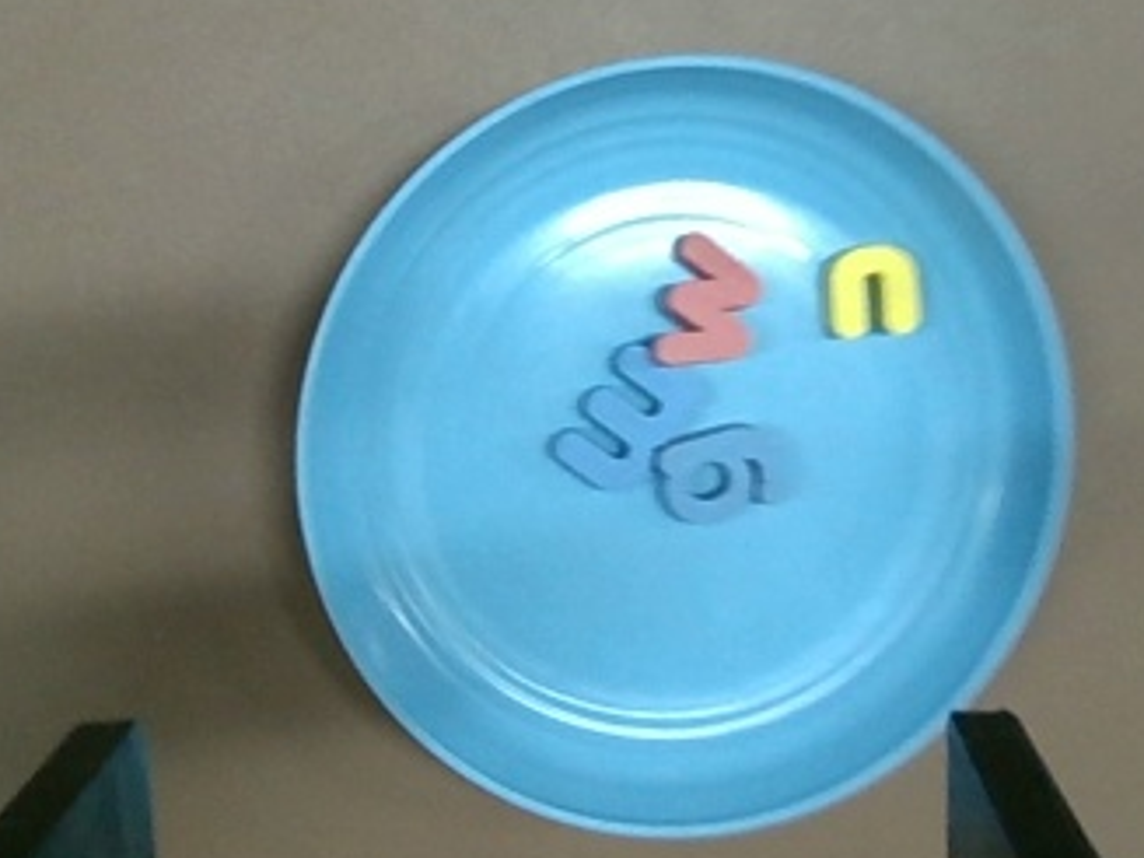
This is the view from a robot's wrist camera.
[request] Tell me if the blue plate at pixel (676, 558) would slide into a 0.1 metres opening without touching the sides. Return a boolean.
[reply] False
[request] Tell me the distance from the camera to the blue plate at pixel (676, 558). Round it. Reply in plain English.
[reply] It's roughly 0.36 metres from the lens.
